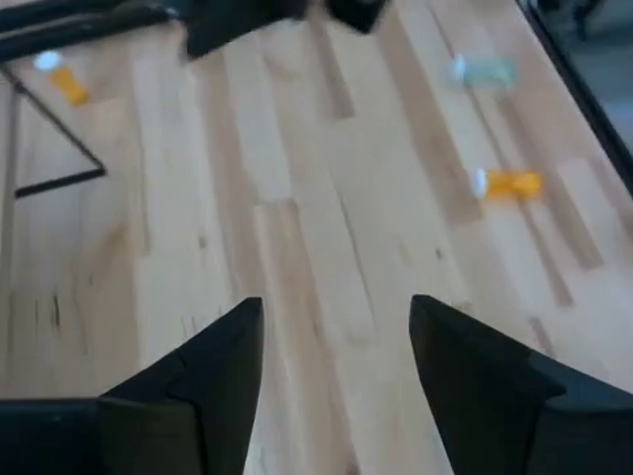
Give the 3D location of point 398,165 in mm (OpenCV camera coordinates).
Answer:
(86, -75, 452)

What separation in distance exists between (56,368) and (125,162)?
22.5cm

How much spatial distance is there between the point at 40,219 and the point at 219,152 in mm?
207

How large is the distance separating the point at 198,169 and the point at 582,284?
15.50 inches

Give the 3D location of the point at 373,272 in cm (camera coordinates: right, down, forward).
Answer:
(5.4, 3.3, 40.9)

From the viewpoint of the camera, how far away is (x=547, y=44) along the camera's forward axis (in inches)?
19.89

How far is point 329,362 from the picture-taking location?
1.244ft

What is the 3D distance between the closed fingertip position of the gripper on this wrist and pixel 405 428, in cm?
29.1

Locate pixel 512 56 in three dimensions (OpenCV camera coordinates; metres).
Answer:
(0.225, -0.209, 0.502)

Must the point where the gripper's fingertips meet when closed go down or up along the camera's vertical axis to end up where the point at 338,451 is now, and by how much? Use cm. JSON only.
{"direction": "down", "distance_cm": 15.7}

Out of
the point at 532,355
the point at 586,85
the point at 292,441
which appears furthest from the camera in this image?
the point at 586,85

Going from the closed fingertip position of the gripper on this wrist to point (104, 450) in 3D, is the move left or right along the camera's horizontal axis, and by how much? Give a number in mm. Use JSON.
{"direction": "left", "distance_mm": 24}

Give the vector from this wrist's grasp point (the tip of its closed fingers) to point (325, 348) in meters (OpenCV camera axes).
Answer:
(0.002, 0.080, 0.274)

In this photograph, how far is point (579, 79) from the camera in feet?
1.580

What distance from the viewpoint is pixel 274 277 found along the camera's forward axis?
0.411m

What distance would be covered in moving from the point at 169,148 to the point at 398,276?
11.29 inches

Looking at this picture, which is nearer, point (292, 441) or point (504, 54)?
point (292, 441)

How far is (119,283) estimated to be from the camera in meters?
0.416

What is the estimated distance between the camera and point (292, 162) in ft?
1.508

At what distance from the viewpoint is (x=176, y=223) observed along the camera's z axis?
0.438 m

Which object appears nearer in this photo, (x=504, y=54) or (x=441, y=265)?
(x=441, y=265)

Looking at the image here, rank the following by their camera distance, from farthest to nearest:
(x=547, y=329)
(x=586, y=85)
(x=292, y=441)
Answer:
1. (x=586, y=85)
2. (x=547, y=329)
3. (x=292, y=441)

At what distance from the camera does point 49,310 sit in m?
0.408

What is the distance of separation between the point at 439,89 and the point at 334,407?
357mm

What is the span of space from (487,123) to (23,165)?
52.4cm

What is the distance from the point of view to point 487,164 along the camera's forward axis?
44.8 centimetres
